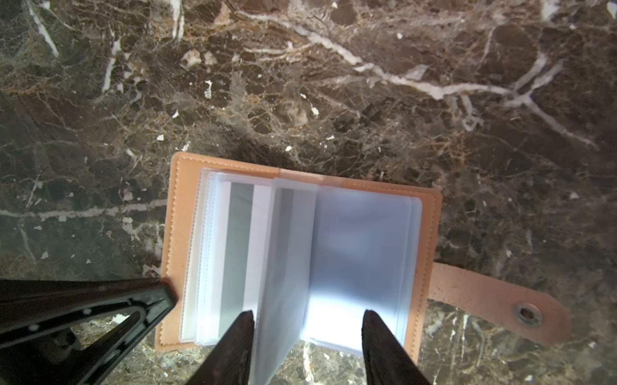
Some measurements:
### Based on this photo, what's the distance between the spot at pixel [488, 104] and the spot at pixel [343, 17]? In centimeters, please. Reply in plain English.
From the spot at pixel [488, 104] to the spot at pixel [343, 17] it is 10.2 centimeters.

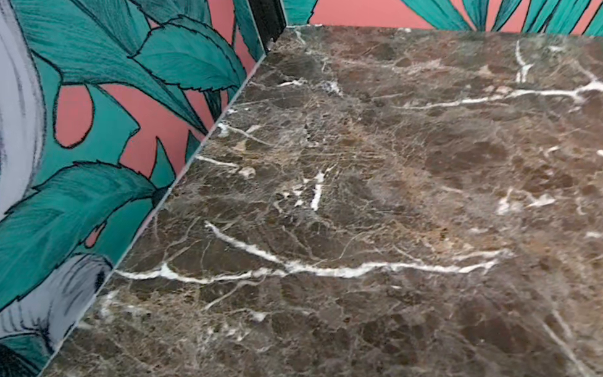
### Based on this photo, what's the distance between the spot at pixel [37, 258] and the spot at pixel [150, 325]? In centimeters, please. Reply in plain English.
From the spot at pixel [37, 258] to the spot at pixel [150, 325] it is 10.5 centimeters.

